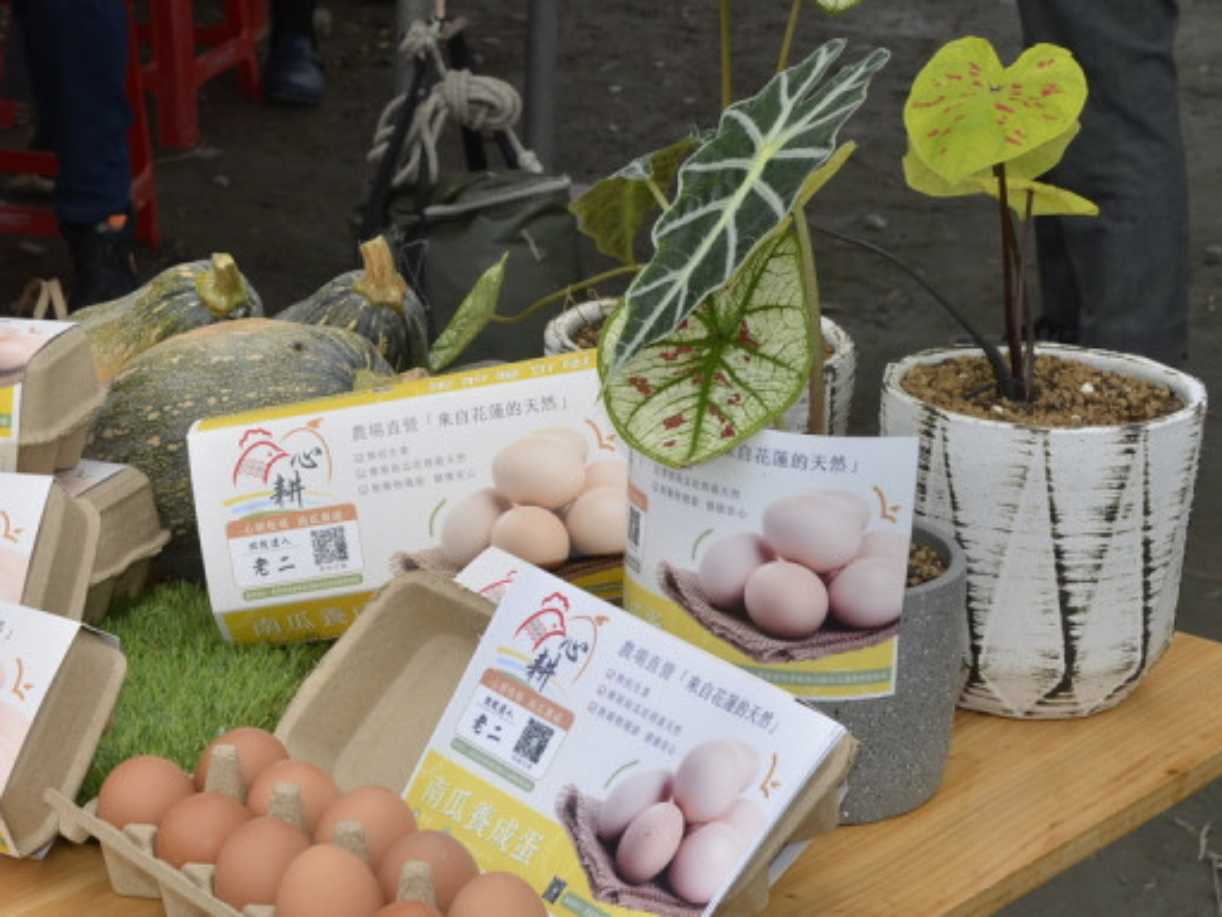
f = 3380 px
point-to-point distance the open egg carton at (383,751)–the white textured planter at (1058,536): 0.31 metres
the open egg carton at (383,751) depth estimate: 1.47 metres
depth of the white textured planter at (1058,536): 1.47 metres
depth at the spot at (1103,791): 1.47 metres
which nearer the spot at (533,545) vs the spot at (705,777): the spot at (705,777)
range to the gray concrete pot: 1.42 metres
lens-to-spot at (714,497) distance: 1.39 metres
